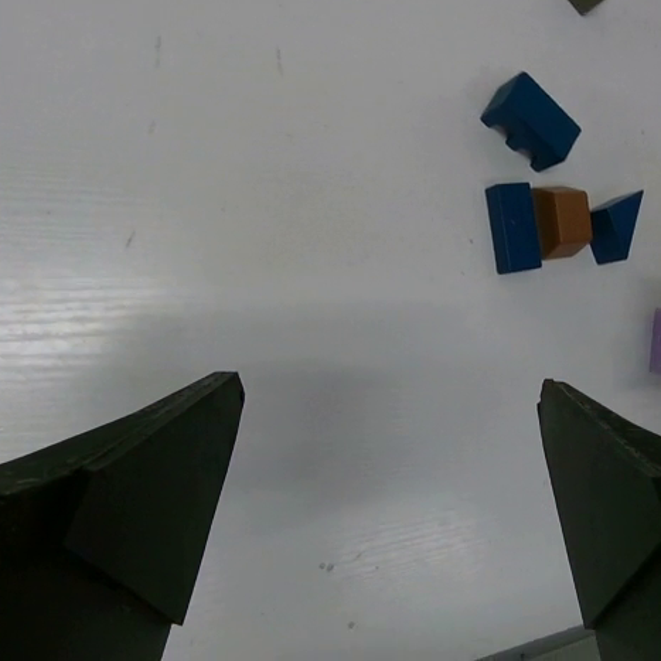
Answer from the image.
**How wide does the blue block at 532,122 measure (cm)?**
3.9 centimeters

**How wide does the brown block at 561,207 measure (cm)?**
3.6 centimeters

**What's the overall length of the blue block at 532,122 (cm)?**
6.4 centimeters

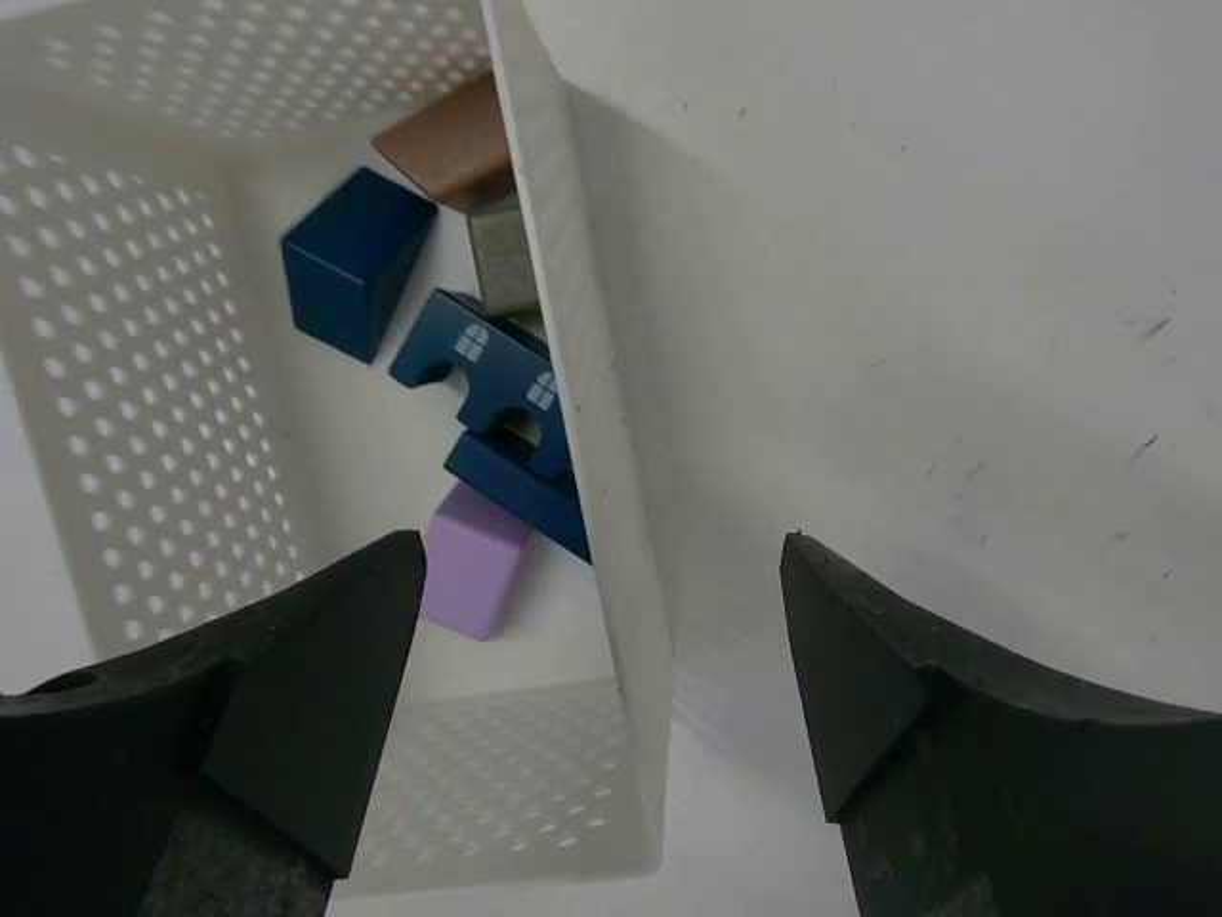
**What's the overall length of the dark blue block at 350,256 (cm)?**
5.4 centimeters

